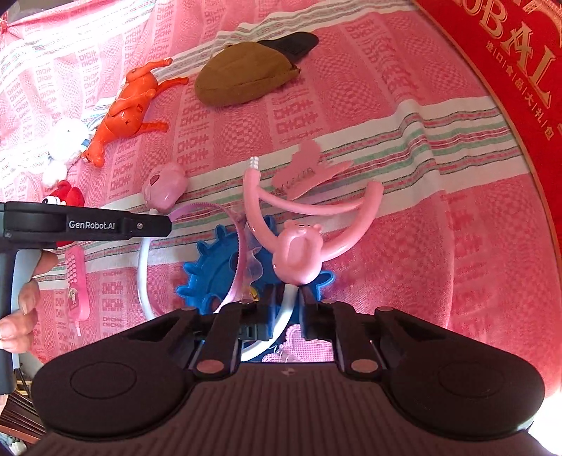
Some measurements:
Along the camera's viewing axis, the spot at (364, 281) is 0.164 metres out.
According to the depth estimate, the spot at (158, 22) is 0.340 metres from the camera.
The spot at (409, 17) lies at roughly 0.222 metres from the camera.
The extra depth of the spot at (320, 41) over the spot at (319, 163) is 0.050 metres.
